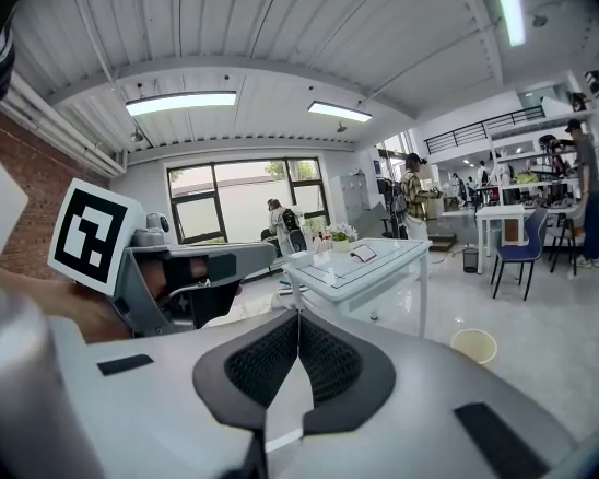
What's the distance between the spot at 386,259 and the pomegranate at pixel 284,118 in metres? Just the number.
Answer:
pomegranate not visible
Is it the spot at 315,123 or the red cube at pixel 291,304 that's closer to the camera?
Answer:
not in this picture
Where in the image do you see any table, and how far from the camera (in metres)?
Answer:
365,265, 0.80 m
